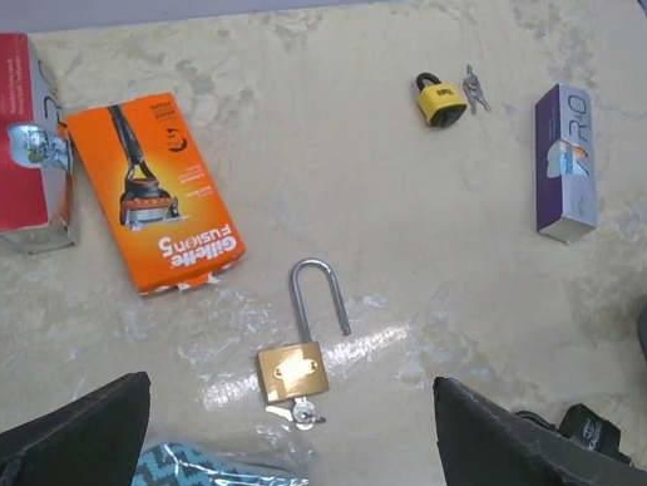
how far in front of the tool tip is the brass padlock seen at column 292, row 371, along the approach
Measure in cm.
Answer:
around 16.1 cm
